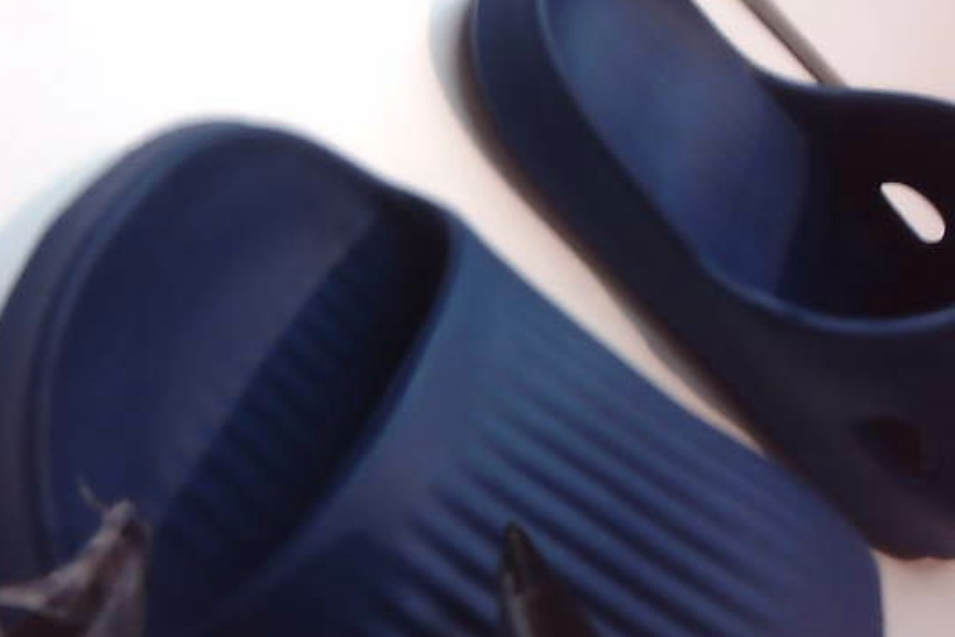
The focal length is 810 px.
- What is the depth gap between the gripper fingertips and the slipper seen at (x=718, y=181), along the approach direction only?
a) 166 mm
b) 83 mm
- a
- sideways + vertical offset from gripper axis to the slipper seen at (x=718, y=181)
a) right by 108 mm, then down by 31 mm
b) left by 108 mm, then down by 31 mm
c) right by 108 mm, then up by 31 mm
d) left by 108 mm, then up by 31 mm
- a
